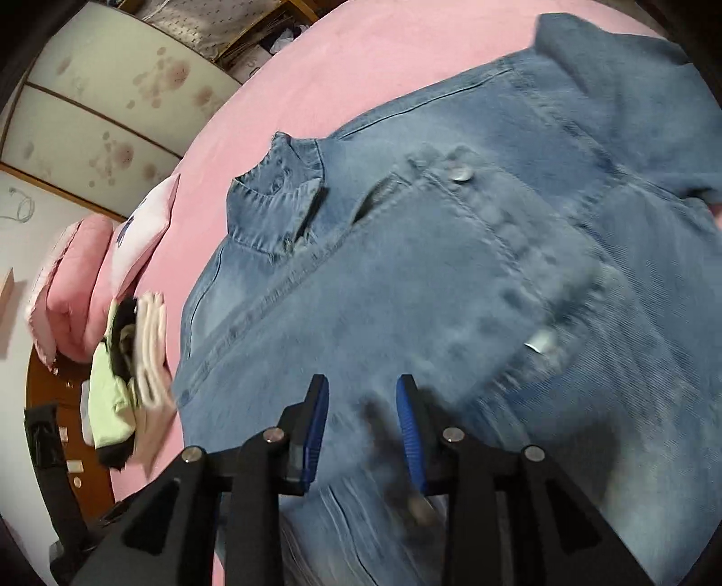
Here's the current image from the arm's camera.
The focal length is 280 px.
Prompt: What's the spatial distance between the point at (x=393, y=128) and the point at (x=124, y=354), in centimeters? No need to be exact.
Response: 47 cm.

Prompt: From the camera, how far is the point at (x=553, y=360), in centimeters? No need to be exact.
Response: 10 cm.

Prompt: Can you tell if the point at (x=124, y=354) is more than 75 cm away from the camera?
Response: No.

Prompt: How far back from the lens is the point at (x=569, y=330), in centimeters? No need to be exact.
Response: 10 cm.

